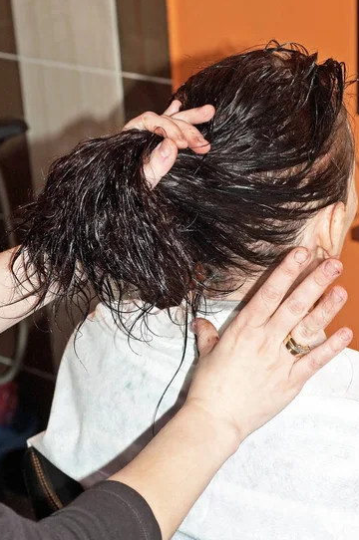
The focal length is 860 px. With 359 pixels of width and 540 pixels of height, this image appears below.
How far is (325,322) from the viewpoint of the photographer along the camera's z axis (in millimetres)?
1060

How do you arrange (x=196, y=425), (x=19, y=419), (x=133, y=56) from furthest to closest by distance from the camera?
(x=19, y=419)
(x=133, y=56)
(x=196, y=425)

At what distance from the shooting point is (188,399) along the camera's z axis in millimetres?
1074

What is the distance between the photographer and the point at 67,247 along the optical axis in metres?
1.17

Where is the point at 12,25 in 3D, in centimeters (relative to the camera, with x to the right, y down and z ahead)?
(-49, -71, 251)

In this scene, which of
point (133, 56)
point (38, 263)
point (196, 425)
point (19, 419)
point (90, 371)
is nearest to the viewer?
point (196, 425)

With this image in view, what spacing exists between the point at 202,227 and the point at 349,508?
46 cm

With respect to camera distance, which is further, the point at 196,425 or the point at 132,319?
the point at 132,319

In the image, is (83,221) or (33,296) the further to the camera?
(33,296)

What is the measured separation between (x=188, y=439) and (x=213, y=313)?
357 mm

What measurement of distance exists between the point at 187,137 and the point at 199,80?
0.19 m

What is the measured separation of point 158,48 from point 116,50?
166 mm

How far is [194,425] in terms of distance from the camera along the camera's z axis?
103 cm

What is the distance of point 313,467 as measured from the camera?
1.25 meters

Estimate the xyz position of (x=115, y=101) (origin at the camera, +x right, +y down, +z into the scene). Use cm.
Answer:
(-18, -47, 237)

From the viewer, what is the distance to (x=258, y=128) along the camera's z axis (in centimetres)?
120

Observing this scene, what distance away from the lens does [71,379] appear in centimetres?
157

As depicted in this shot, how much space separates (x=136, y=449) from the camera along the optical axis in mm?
1429

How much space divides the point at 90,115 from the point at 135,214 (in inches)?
55.2

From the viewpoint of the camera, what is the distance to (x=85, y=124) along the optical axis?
248 centimetres

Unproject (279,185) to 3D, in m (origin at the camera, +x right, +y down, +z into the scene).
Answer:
(0.14, -0.12, 1.21)

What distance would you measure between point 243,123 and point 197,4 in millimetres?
920

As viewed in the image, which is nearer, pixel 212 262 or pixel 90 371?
pixel 212 262
